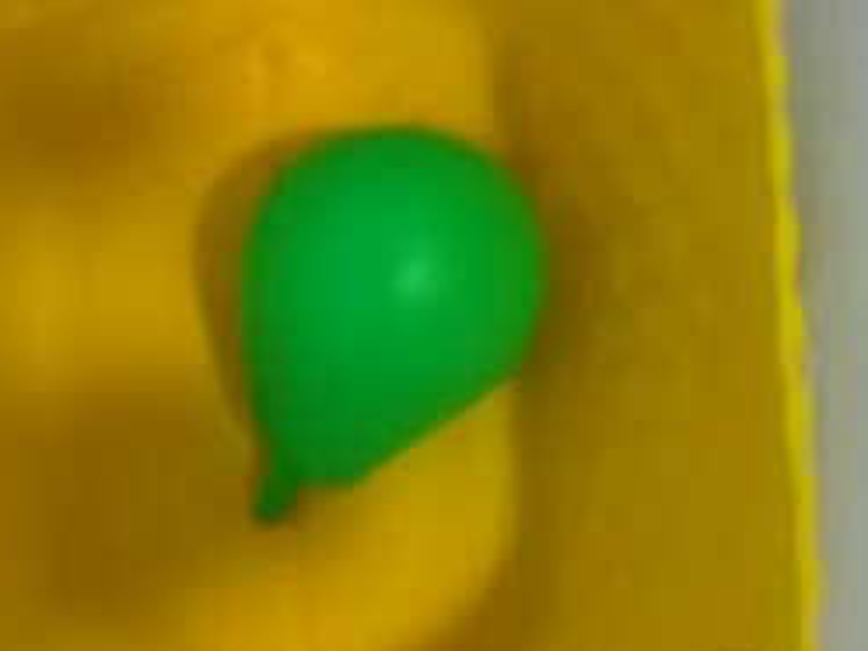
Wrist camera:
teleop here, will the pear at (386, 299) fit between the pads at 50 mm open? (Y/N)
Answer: N
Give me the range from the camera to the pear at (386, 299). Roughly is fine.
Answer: That's 11 in.
